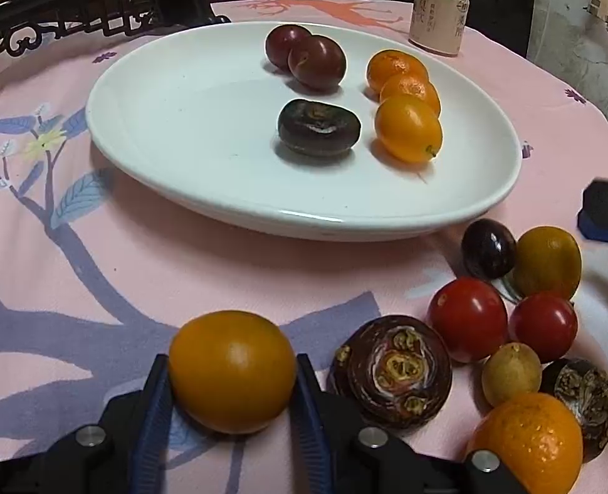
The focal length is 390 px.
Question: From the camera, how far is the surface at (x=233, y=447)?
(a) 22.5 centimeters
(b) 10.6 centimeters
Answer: b

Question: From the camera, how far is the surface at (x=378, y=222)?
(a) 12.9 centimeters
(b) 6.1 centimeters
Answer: a

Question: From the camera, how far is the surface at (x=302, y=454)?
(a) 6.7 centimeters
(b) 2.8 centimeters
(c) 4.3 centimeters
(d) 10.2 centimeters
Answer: d

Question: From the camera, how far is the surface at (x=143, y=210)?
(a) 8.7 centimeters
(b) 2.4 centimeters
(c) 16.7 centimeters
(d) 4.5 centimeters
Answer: c

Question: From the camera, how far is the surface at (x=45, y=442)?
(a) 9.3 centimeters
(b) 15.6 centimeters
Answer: a

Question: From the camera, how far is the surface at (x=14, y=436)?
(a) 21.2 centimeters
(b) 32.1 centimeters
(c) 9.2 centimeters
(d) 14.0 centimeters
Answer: c

